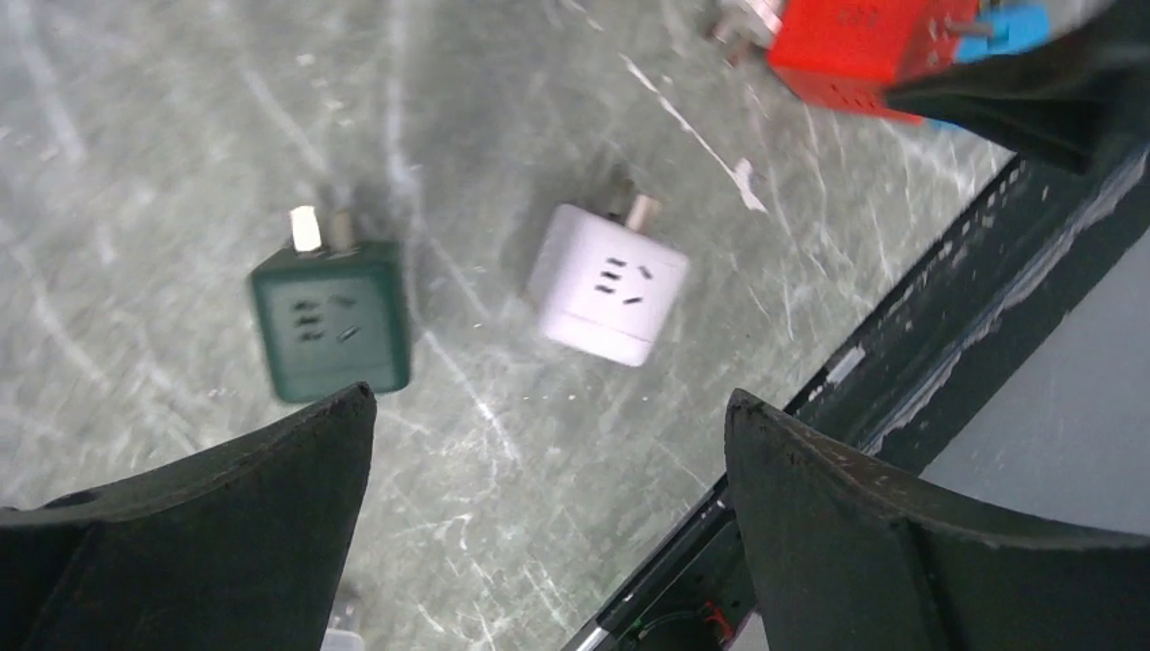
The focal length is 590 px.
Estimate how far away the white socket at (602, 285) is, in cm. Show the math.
True size ≈ 5.6 cm
Endpoints: (578, 347), (626, 228)
Size in pixels = √((626 - 578)² + (347 - 228)²) = 128 px
Distance from the camera = focal length × true size / size in pixels = 590 × 5.6 / 128 = 25.8 cm
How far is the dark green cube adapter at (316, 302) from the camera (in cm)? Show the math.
True size ≈ 5.6 cm
Endpoints: (255, 309), (403, 294)
Size in pixels = √((403 - 255)² + (309 - 294)²) = 149 px
Distance from the camera = focal length × true size / size in pixels = 590 × 5.6 / 149 = 22.2 cm
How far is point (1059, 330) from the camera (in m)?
0.40
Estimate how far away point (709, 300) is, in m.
0.34
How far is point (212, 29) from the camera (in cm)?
24.1
